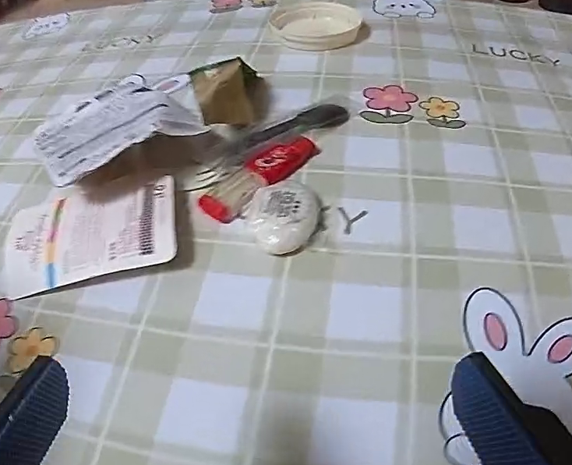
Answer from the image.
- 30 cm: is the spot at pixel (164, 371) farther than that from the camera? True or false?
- False
